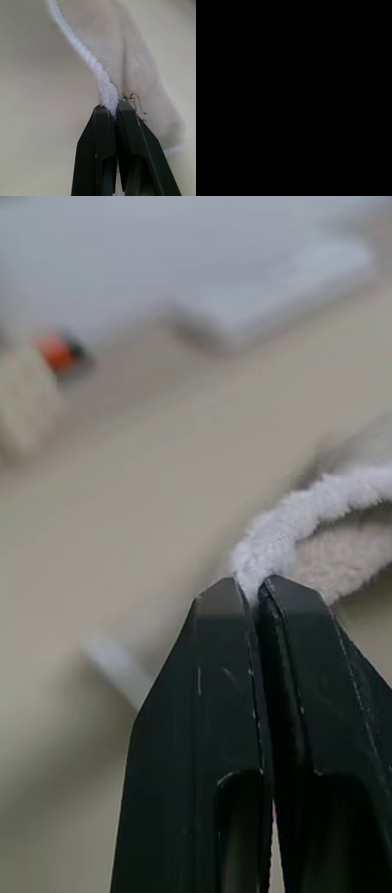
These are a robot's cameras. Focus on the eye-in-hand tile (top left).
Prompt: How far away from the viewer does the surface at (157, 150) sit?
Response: 62mm

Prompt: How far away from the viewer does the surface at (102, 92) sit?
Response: 90mm

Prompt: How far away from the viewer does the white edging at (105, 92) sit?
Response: 88mm

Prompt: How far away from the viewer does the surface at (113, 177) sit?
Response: 61mm

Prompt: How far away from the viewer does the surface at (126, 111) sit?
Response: 74mm

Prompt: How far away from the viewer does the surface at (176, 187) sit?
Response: 55mm

